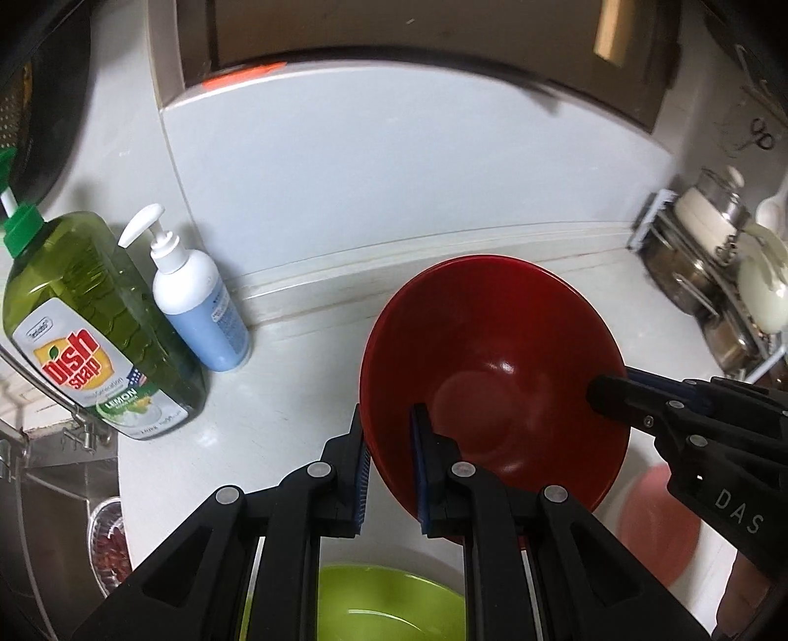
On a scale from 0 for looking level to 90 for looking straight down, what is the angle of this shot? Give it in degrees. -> 52
